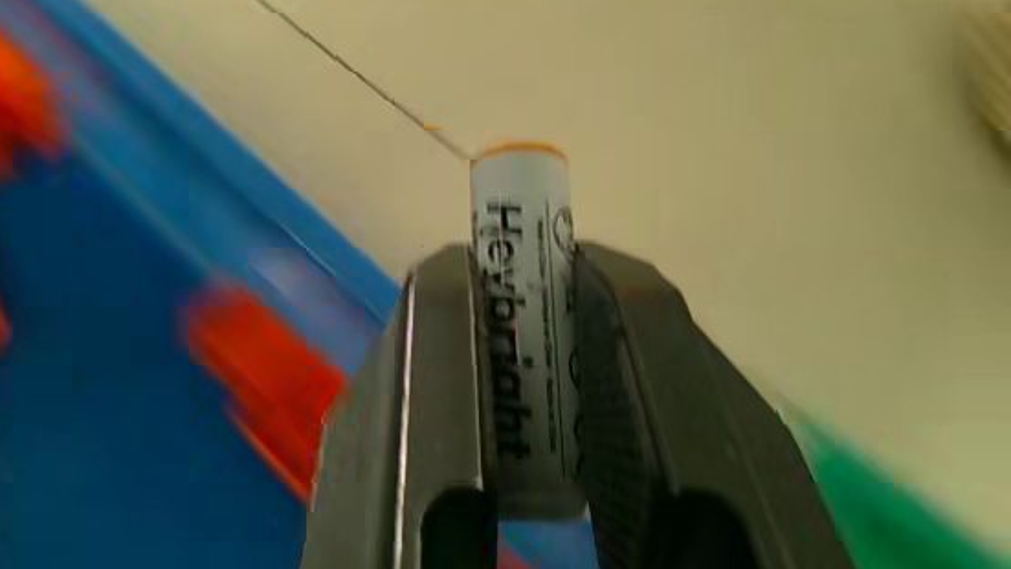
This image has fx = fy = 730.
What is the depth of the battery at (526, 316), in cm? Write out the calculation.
Actual size: about 4.4 cm
Endpoints: (520, 143), (533, 516)
Size in the image = sqrt((533 - 520)^2 + (516 - 143)^2) = 373 px
Depth = focal length * actual size / size in the image = 730 * 4.4 / 373 = 8.6 cm
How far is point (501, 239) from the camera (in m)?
0.09
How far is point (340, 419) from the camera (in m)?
0.07
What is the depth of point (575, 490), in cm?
7.7
